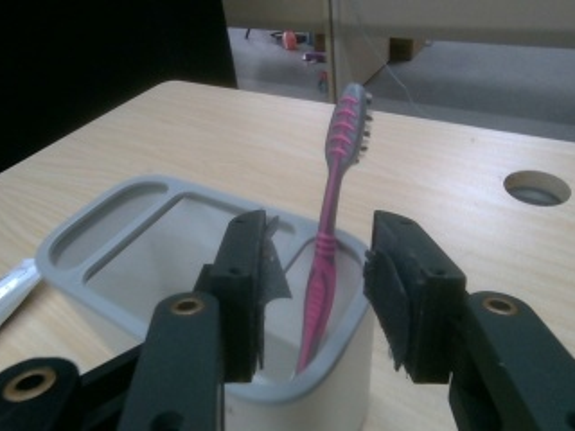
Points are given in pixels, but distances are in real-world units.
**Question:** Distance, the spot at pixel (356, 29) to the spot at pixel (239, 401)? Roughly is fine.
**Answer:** ~1705 millimetres

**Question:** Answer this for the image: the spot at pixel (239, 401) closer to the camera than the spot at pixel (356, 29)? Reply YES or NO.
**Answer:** YES

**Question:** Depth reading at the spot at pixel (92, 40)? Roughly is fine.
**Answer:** ~720 millimetres

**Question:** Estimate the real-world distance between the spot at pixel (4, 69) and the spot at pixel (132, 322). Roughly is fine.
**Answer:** ~676 millimetres

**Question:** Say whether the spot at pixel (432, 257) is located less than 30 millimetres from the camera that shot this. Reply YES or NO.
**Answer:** NO

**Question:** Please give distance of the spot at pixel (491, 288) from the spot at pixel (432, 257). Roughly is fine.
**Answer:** ~219 millimetres

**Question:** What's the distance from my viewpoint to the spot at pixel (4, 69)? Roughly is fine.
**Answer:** ~615 millimetres

